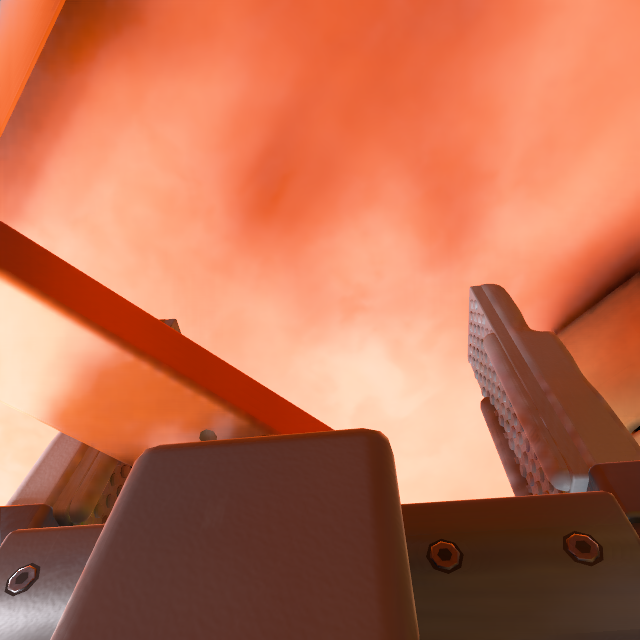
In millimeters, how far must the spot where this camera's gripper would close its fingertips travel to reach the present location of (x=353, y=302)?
45

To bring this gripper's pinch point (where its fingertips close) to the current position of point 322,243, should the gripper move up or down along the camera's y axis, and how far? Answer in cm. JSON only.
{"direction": "up", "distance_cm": 3.6}

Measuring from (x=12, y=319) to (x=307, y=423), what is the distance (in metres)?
0.06

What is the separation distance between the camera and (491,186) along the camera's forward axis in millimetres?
173

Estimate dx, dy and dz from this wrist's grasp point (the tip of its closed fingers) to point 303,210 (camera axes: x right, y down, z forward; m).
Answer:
(-0.008, -0.048, 0.022)

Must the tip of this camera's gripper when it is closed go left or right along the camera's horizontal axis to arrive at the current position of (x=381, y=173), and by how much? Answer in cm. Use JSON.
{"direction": "right", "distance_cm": 2.1}

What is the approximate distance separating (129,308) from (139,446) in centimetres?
3.0

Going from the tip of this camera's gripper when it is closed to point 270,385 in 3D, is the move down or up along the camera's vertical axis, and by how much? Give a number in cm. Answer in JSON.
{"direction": "down", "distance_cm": 2.5}

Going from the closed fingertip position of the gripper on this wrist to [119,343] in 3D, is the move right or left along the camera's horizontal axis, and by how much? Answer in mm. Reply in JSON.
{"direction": "left", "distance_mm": 39}

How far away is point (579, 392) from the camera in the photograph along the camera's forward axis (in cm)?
9.9

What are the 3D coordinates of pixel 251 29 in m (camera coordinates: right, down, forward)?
(-0.022, -0.094, 0.151)

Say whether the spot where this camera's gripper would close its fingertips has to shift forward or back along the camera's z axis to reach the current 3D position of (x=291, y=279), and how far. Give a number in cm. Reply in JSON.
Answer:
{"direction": "forward", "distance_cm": 3.6}

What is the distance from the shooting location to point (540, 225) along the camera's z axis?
180 millimetres

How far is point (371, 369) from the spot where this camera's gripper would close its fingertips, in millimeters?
64

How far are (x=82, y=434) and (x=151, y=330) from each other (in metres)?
0.03

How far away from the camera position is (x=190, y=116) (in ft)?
0.54

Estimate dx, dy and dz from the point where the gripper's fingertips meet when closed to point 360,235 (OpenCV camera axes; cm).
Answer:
(1.5, -3.9, 2.6)

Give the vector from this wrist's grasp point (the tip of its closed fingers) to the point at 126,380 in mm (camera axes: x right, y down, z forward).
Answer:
(-40, 6, -66)

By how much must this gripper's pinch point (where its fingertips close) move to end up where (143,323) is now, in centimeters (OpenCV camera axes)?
(-3.7, -0.5, -6.3)

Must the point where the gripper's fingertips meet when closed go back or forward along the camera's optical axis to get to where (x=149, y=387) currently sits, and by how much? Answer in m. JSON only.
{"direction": "back", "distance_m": 0.065}
